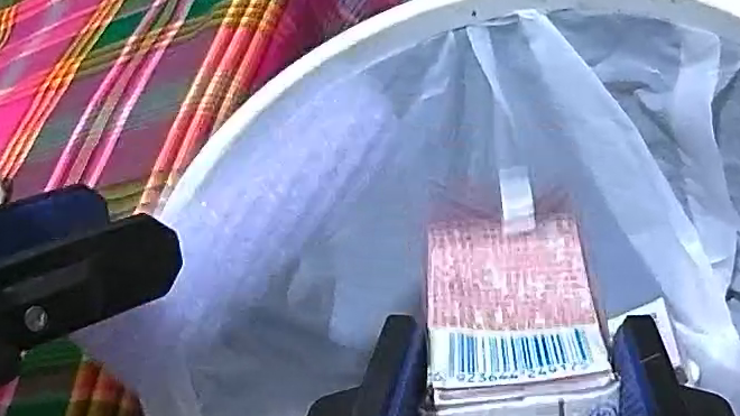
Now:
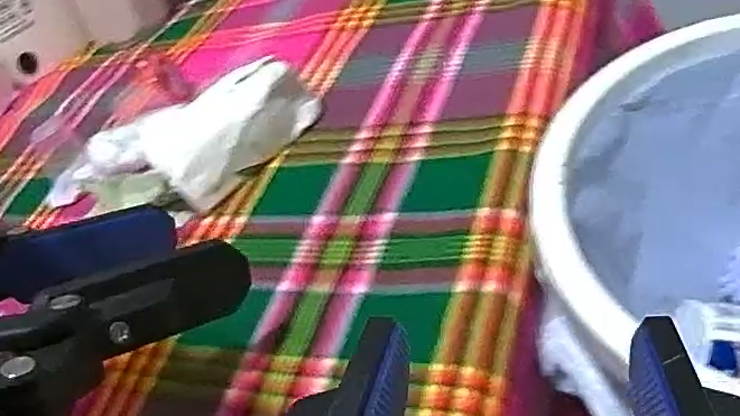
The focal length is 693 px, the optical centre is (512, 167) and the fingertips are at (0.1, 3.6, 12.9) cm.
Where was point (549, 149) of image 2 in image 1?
[171, 209]
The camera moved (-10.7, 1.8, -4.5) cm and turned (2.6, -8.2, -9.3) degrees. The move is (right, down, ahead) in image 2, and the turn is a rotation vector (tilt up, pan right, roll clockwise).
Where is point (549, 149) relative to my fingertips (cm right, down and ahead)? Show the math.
In image 1: (171, 209)
Lens distortion: too large to triangulate
Depth by eye ≈ 28.7 cm
Right of the camera = (x - centre x) * depth / focal length = (549 - 512) * 28.7 / 693 = 1.5 cm
Down from the camera = (y - centre y) * depth / focal length = (149 - 167) * 28.7 / 693 = -0.7 cm
Offset = (right, down, depth) - fingertips = (1.5, -0.7, 28.7) - (0.1, 3.6, 12.9) = (1.4, -4.3, 15.8) cm
Is that point where the fingertips would close? no
